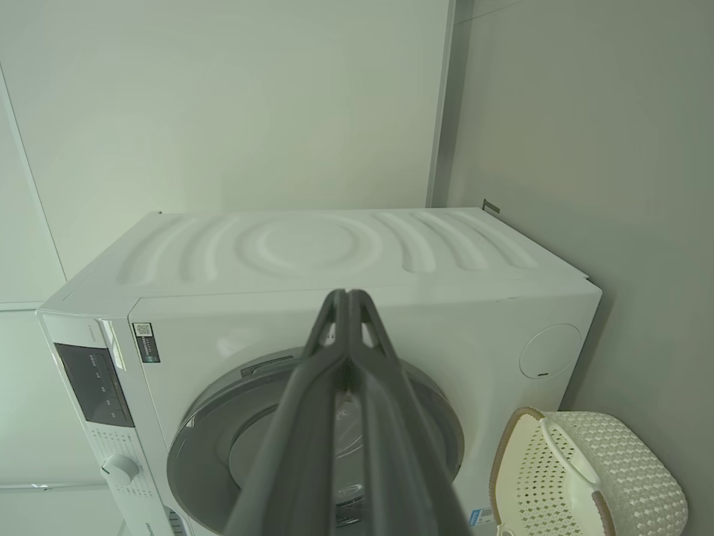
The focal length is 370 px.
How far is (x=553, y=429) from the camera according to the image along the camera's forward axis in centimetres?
56.2

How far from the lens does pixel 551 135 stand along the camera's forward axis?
690 mm

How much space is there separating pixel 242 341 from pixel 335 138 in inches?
28.71

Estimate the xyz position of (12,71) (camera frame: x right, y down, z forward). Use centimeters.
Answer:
(-82.2, -47.3, 83.6)

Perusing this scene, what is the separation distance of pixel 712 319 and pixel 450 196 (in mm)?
714

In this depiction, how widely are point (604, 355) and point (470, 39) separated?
0.828m

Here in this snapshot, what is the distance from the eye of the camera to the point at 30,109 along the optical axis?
0.866 meters

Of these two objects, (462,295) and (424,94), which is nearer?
(462,295)

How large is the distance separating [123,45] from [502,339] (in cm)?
105.3

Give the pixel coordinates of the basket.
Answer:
[633, 461]

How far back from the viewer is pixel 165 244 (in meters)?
0.657

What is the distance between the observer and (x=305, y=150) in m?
1.037

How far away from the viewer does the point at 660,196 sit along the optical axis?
0.487 m

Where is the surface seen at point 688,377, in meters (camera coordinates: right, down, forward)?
(0.391, 0.129, 0.435)

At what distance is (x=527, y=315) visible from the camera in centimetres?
56.0

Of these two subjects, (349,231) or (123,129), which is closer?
(349,231)

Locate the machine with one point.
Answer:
(305, 253)

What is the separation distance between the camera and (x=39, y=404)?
113.6 centimetres

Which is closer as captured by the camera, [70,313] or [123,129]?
[70,313]
